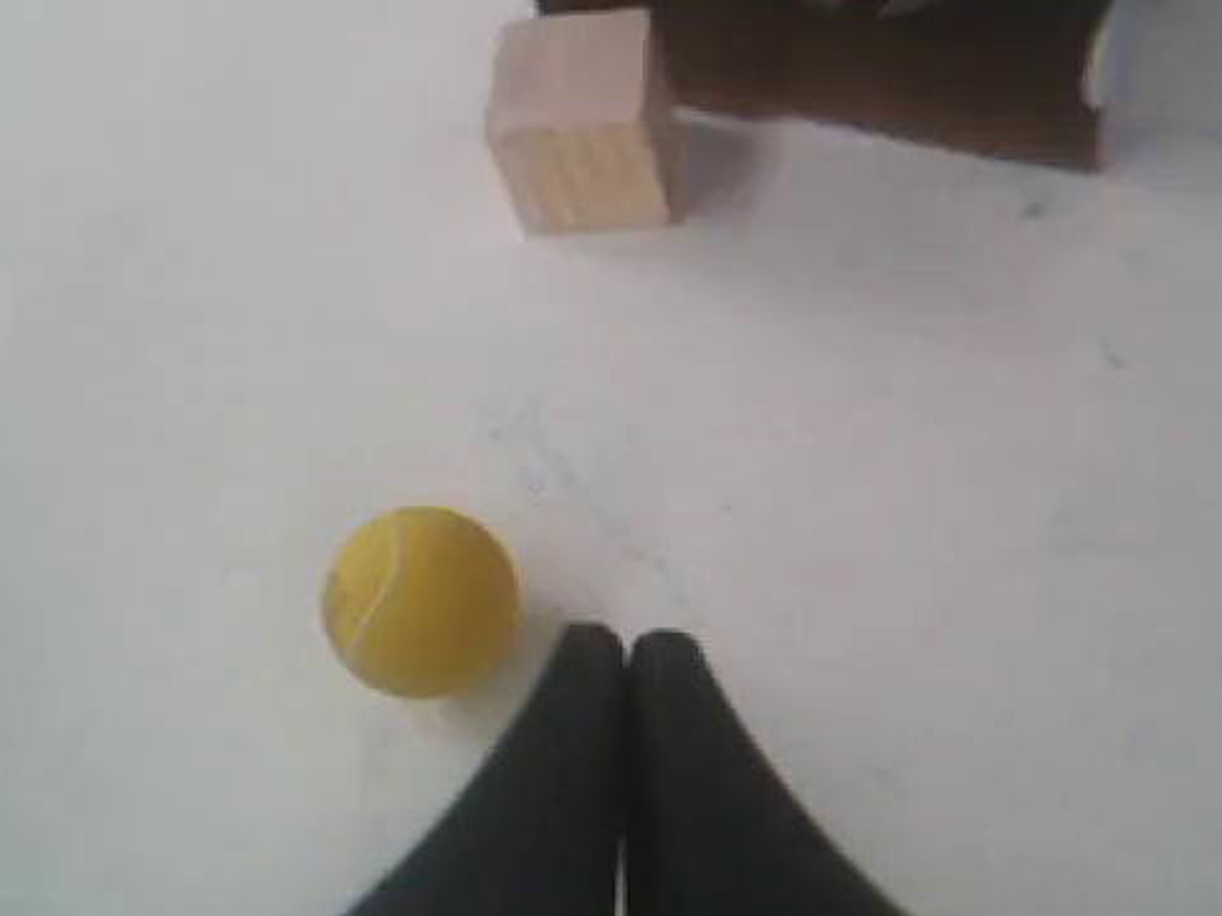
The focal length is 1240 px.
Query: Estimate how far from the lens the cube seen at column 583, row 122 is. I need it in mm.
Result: around 443 mm
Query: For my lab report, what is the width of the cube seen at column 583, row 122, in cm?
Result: around 7.2 cm
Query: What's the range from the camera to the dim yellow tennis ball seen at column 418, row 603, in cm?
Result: around 35.7 cm
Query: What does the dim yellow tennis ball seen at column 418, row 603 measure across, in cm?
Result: around 5.7 cm
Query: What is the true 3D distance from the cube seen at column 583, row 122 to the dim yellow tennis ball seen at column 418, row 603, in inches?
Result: around 7.2 in
